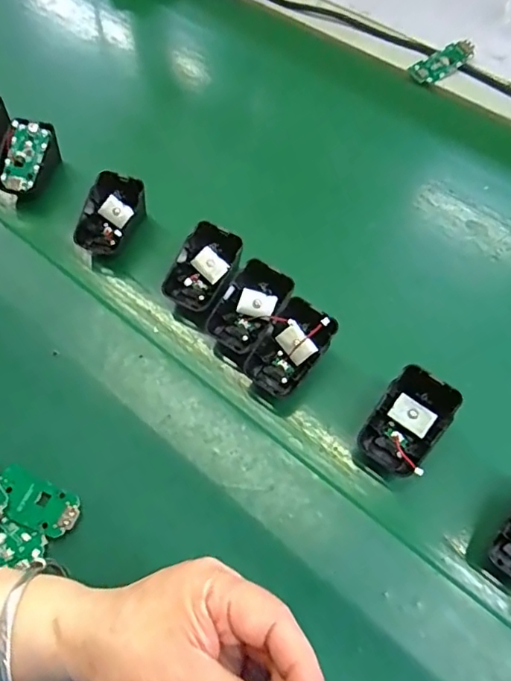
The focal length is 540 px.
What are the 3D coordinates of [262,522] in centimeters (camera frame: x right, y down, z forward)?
(0.5, 12.0, 35.1)

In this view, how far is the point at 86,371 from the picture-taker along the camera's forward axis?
40.4cm

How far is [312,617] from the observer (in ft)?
1.065

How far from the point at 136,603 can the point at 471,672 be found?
0.204 m

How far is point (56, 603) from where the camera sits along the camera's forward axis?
0.249 m

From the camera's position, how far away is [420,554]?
0.340 m

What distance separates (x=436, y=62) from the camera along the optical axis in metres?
0.561

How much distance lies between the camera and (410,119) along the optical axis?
1.928ft

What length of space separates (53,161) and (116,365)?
231mm

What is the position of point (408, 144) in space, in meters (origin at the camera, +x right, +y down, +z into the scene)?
(0.172, -0.219, 0.601)

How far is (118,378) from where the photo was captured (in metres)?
0.401

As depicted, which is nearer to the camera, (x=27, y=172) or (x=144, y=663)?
(x=144, y=663)

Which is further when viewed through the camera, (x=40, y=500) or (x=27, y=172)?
(x=27, y=172)

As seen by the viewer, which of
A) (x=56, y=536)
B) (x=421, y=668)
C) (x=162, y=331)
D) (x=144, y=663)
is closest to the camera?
(x=144, y=663)

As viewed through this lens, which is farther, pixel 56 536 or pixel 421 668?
pixel 56 536

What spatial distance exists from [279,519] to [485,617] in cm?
13.6

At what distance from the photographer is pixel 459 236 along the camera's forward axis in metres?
0.594

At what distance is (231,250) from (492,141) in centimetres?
32.0

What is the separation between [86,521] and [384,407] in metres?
0.215

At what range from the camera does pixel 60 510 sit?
353 millimetres

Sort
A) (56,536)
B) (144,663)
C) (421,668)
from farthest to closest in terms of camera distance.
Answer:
(56,536), (421,668), (144,663)

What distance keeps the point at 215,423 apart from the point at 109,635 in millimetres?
170

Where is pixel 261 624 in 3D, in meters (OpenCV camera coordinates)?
(0.003, 0.118, 0.222)
